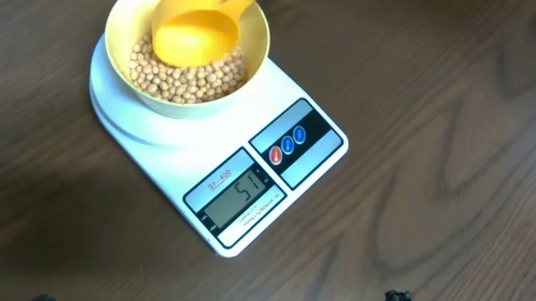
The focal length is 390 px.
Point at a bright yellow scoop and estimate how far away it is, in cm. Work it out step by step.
Location: (195, 19)
Endpoints: (152, 30), (239, 20)
Span in the image = sqrt((239 - 152)^2 + (30 - 20)^2) = 88 px
Actual span: about 6.3 cm
Distance = focal length * actual span / span in the image = 390 * 6.3 / 88 = 27.9 cm
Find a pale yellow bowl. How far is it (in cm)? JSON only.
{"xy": [130, 18], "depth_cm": 30.1}
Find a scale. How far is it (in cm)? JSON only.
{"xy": [235, 162], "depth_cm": 31.8}
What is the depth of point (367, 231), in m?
0.330
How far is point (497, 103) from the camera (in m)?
0.382
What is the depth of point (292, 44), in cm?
38.8
